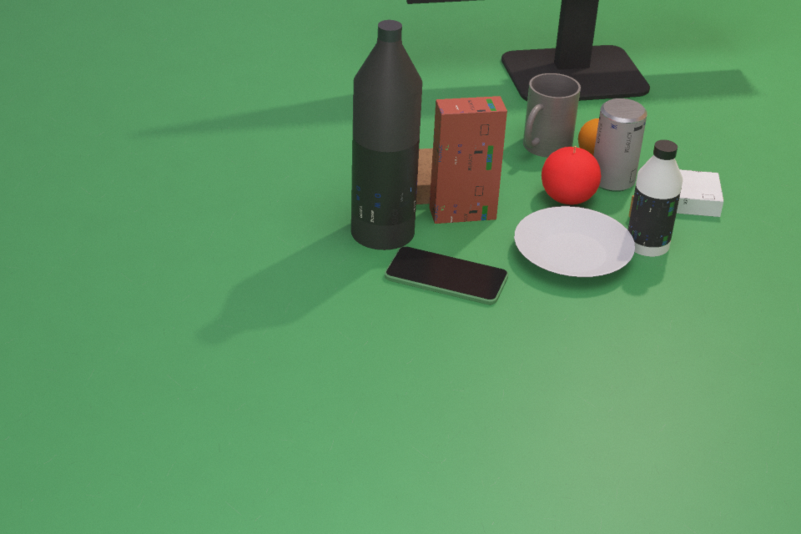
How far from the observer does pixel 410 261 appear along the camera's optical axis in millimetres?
1696

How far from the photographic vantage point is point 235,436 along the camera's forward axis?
143.4 centimetres

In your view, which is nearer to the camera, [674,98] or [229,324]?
[229,324]

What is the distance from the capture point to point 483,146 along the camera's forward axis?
5.637ft

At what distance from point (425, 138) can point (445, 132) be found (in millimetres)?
273

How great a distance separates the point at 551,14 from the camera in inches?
91.75

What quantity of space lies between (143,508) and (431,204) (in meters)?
0.645

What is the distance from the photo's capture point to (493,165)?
174.0cm

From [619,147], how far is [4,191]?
2.861 ft

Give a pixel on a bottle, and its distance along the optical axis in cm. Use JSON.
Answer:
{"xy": [385, 143], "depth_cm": 162.8}

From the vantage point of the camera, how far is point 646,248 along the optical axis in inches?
68.23

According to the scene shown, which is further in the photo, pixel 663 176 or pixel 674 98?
pixel 674 98

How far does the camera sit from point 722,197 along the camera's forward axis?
1813mm

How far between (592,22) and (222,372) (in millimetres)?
943

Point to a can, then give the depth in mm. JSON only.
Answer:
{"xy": [619, 143], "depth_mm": 1812}

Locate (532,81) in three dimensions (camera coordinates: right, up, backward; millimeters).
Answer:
(198, 278, -1916)

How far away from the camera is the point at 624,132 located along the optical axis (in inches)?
70.91

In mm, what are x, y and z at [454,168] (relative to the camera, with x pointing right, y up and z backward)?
(73, 133, -1732)
